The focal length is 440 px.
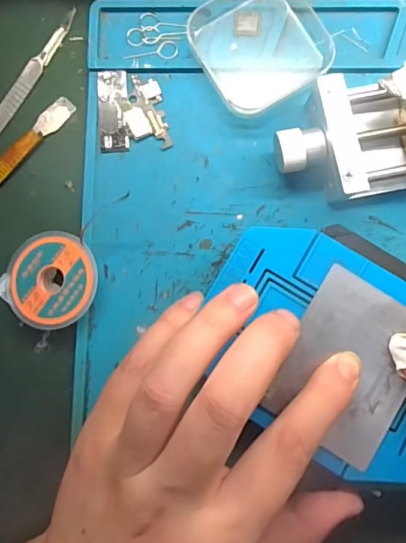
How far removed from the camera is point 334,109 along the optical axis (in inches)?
7.45

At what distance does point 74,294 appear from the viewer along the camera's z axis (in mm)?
216

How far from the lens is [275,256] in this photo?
7.95 inches

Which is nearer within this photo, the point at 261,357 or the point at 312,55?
the point at 261,357

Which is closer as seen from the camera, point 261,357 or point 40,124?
point 261,357

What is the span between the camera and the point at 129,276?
0.226m

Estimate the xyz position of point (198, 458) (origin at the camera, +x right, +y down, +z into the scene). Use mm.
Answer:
(-1, 59, 157)

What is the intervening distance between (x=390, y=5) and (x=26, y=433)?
290mm

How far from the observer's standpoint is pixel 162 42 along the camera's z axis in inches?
8.70

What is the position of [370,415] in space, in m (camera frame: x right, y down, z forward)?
(0.073, 0.059, 0.199)

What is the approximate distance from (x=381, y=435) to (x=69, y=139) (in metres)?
0.203

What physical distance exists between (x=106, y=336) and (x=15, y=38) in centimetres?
16.7

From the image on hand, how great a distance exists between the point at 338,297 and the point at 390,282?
0.025 m

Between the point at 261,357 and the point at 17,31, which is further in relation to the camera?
the point at 17,31

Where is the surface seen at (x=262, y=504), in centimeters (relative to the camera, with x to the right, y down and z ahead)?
(2.2, 7.9, 17.1)

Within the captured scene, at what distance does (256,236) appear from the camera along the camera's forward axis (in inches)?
7.94

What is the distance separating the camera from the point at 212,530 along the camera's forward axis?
167 millimetres

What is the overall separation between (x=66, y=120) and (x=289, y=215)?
12.8cm

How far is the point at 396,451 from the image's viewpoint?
200 millimetres

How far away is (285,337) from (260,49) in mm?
150

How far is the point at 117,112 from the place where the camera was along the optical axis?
0.221 m
